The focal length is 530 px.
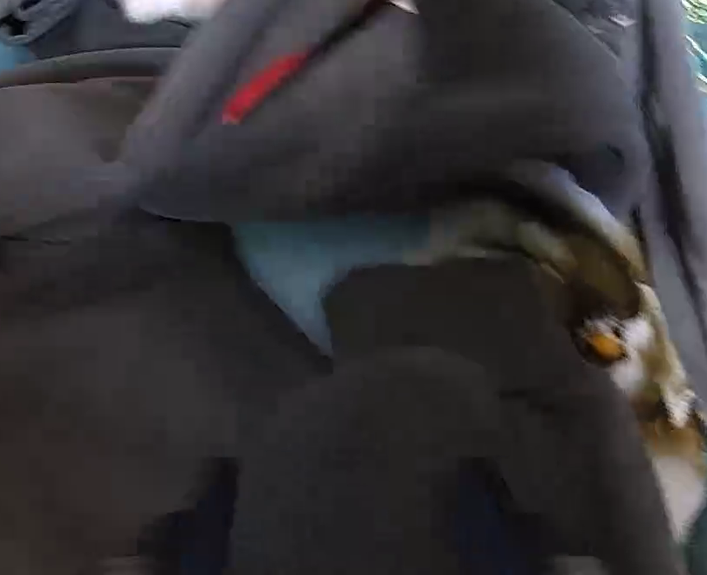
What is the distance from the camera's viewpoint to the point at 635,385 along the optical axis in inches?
6.76

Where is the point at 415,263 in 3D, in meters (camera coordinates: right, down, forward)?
(0.022, -0.009, 0.189)

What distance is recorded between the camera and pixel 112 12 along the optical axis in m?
0.253

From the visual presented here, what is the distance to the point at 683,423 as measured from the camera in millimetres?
164

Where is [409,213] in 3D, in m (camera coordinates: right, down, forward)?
(0.021, -0.028, 0.201)

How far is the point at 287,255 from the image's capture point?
0.196 m

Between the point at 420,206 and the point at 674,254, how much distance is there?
108 mm

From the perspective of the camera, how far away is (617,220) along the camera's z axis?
0.207 metres

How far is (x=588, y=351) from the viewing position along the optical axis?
0.178 metres

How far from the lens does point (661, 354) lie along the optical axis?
17.8 centimetres

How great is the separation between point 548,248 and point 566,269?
11mm

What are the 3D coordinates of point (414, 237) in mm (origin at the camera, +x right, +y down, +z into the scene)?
(23, -19, 199)

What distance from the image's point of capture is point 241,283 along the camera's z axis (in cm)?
19.0

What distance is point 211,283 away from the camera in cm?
18.8

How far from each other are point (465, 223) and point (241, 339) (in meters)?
0.095

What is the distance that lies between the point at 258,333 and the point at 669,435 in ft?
0.496

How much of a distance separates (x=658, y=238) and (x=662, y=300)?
0.027 meters
